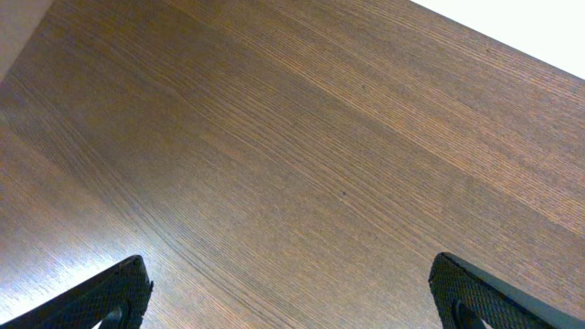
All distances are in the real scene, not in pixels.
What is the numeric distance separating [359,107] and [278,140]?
105 mm

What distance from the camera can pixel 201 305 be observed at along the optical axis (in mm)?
356

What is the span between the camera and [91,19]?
436 millimetres

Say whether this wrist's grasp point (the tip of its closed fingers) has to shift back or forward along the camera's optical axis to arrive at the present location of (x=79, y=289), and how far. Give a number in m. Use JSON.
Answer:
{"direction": "back", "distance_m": 0.025}

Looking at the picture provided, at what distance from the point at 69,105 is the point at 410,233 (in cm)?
49.1

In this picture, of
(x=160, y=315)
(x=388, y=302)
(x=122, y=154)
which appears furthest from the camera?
(x=122, y=154)

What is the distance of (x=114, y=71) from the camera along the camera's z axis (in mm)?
418

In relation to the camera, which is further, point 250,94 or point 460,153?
point 250,94

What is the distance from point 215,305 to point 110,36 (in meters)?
0.40

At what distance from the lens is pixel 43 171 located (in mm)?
417

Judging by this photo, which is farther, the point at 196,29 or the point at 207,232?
the point at 196,29

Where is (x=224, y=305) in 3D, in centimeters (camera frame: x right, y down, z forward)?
(-8.2, 16.7, 35.1)

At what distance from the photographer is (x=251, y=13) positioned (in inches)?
15.49

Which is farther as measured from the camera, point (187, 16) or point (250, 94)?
point (187, 16)

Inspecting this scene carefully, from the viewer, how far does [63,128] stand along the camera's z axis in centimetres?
42.0

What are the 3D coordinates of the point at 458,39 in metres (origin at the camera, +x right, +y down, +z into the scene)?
(0.193, -0.147, 0.344)

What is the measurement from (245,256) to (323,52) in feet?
0.88

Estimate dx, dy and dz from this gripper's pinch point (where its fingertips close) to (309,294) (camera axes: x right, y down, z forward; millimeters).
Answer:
(19, 114, 242)

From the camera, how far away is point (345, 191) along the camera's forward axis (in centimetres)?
34.5

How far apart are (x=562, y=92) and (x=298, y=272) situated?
0.35m

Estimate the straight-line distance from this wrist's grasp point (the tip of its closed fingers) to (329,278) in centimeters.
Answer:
26.2

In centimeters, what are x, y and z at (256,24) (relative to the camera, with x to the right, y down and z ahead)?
(-4.9, -18.6, 39.0)

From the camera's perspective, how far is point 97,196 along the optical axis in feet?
1.30

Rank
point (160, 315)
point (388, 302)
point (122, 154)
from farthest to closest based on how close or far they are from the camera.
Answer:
point (122, 154) → point (160, 315) → point (388, 302)

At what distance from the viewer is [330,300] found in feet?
1.09

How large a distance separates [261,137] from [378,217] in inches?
6.61

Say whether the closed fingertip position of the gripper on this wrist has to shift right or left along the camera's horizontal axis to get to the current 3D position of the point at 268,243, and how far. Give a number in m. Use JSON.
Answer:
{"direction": "left", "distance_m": 0.029}
